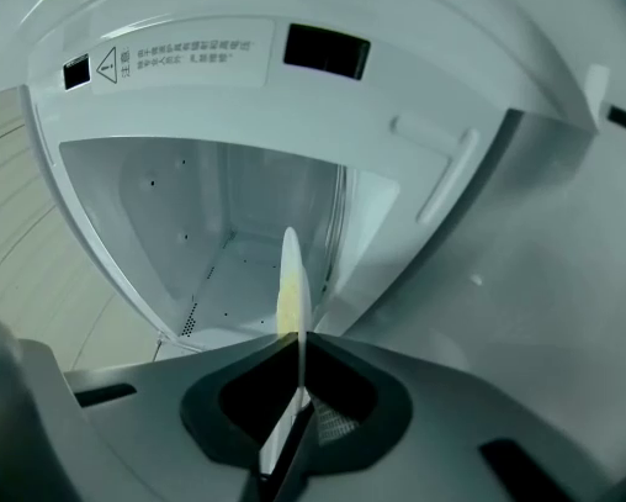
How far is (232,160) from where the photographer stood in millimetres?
301

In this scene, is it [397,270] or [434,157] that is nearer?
[434,157]

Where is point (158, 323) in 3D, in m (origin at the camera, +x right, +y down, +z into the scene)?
(-0.201, 0.098, 0.191)

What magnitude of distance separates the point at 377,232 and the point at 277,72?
0.072m

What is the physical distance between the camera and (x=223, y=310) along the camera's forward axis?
0.283m

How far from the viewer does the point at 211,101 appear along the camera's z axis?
46mm

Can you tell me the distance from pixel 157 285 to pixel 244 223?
0.807 feet

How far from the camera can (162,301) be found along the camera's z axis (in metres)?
0.178

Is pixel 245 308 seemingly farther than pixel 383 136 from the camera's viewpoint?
Yes

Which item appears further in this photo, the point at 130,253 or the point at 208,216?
the point at 208,216

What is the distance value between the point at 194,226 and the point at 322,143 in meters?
0.257

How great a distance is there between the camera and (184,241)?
0.218 metres

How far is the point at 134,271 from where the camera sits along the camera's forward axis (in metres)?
0.128

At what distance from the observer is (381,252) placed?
92mm

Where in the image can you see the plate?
(290, 278)

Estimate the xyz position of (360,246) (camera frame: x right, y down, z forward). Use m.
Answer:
(0.025, -0.003, 0.098)

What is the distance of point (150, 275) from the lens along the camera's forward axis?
153mm

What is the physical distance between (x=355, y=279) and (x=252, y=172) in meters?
0.298
